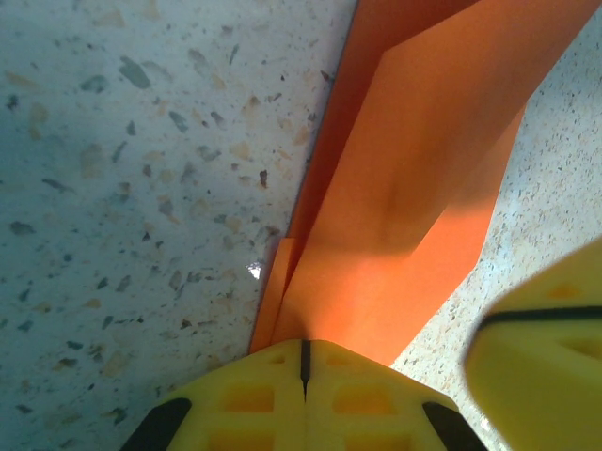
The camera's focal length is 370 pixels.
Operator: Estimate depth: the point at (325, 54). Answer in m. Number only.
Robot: 0.076
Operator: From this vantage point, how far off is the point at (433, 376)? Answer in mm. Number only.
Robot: 149
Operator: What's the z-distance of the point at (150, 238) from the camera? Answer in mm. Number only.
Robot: 64
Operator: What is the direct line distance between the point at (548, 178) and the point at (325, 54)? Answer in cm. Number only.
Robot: 14.7
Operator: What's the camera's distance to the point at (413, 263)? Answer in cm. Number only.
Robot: 11.5
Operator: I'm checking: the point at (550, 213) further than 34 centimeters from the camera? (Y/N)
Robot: N.
